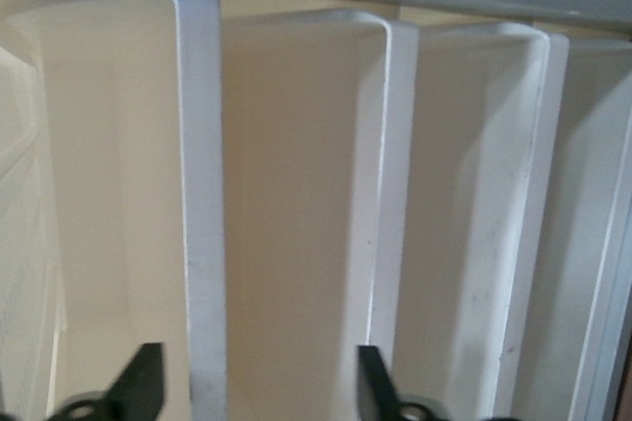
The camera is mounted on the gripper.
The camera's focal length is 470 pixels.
Needed: the hand-frame displacement taking the fingertips to the drawer near (200,212). (Unit: inches)
If something is missing from the image, reply 'NOT_FOUND'. It's 0.6 inches to the left, 2.5 inches up and 1.1 inches back.
